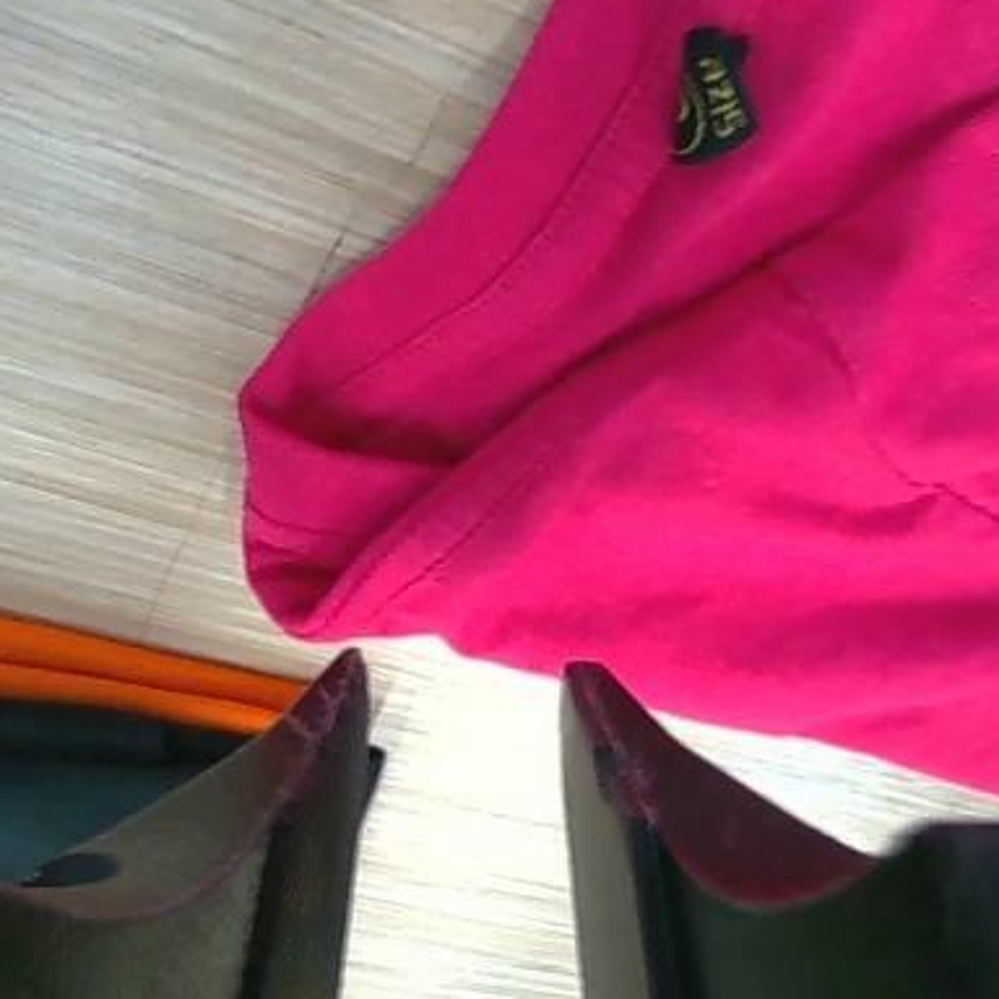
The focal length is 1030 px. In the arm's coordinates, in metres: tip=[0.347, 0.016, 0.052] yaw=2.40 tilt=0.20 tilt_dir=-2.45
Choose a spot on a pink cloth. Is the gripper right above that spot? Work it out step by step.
Pink cloth: pixel (893, 427)
Going straight down, the gripper lands at: (468, 585)
Offset right in the picture ~ 0.062 m
Offset up in the picture ~ 0.028 m
Picture right, in the arm's axes = (cos(yaw), sin(yaw)) = (cos(2.40), sin(2.40)) = (-0.737, 0.675)
Picture up, in the arm's axes = (-sin(yaw), cos(yaw)) = (-0.675, -0.737)
Move = offset right * picture right + offset up * picture up = 0.062 * (-0.737, 0.675) + 0.028 * (-0.675, -0.737) = (-0.065, 0.021) m
Goal = tip + move = (0.347, 0.016) + (-0.065, 0.021) = (0.282, 0.037) m
Length of the move = sqrt((-0.065)**2 + 0.021**2) = 0.068 m
Lined up (within 0.02 m)? 0.068 >= 0.02, so no
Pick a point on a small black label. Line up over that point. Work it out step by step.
Small black label: pixel (714, 115)
Going straight down, the gripper lands at: (468, 585)
Offset right in the picture ~ 0.031 m
Offset up in the picture ~ 0.072 m
Picture right, in the arm's axes = (cos(yaw), sin(yaw)) = (cos(2.40), sin(2.40)) = (-0.737, 0.675)
Picture up, in the arm's axes = (-sin(yaw), cos(yaw)) = (-0.675, -0.737)
Move = offset right * picture right + offset up * picture up = 0.031 * (-0.737, 0.675) + 0.072 * (-0.675, -0.737) = (-0.071, -0.032) m
Goal = tip + move = (0.347, 0.016) + (-0.071, -0.032) = (0.276, -0.016) m
Length of the move = sqrt((-0.071)**2 + (-0.032)**2) = 0.078 m
Lined up already (within 0.02 m)? 0.078 >= 0.02, so no
